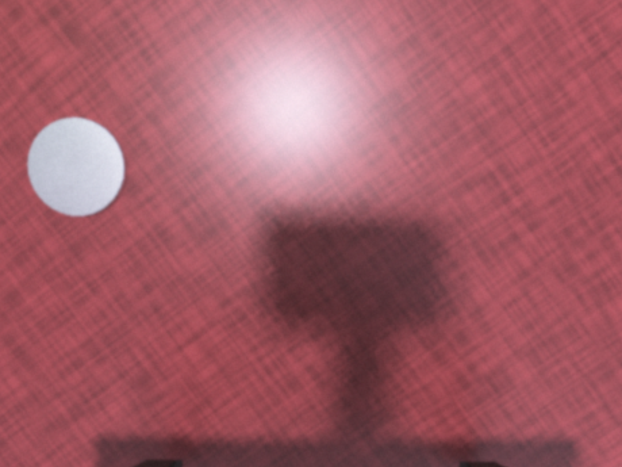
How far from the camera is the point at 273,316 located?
0.126 meters

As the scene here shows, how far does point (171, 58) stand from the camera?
0.394 feet

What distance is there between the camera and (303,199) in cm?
12.3

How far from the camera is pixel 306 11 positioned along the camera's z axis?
0.388ft

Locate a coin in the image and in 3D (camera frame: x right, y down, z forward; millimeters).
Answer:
(77, 167), at (-58, -17, 121)

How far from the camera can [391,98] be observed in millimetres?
120

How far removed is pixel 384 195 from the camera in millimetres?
123

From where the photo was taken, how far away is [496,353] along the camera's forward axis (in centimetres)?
12.6
